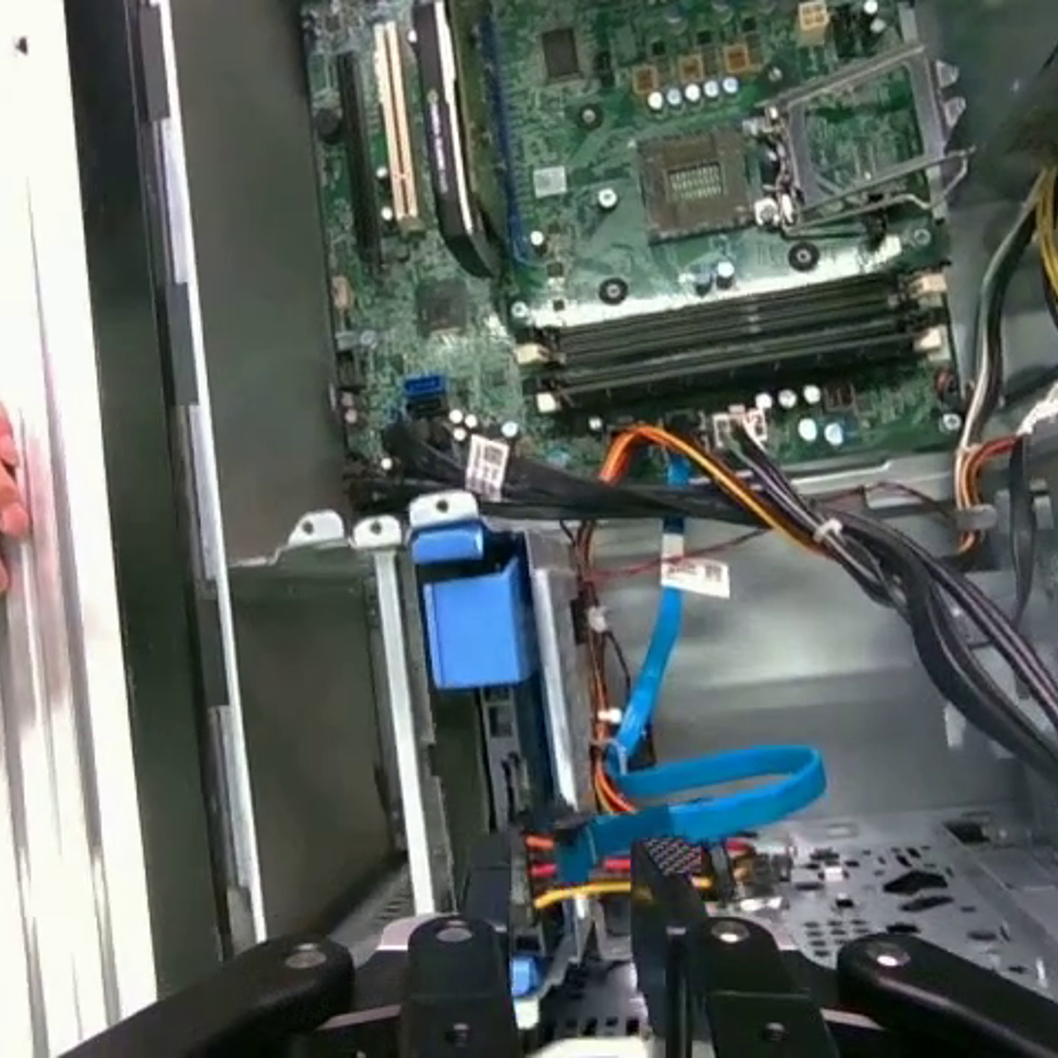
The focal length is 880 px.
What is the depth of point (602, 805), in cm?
27.5
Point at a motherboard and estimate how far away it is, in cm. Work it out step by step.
Pixel: (609, 214)
Edge pixels: (327, 235), (944, 235)
Size in the image = 944 - 327 = 617 px
Actual size ≈ 25.3 cm
Depth = focal length × actual size / size in the image = 880 × 25.3 / 617 = 36.1 cm
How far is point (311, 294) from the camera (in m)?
0.353
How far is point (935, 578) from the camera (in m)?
0.264
